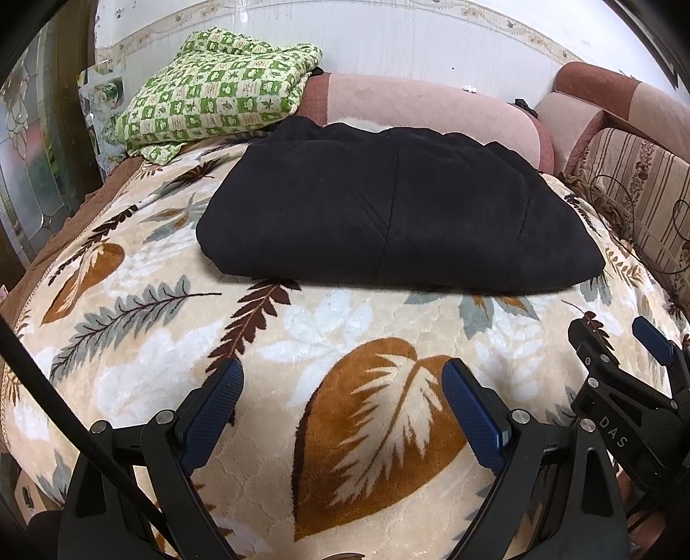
The image puts the leaf-patterned blanket seen at (302, 336) at a depth of 0.203 m.
From the camera's viewpoint, the closer of the black garment seen at (397, 211) and the green checked quilt seen at (216, 104) is the black garment.
Checking pixel (465, 85) against pixel (164, 393), the one with less depth is pixel (164, 393).
Between pixel (341, 251) and pixel (493, 114), the nearer to the camera turns out to be pixel (341, 251).
The estimated depth of pixel (528, 126) from the camera is 0.548 m.
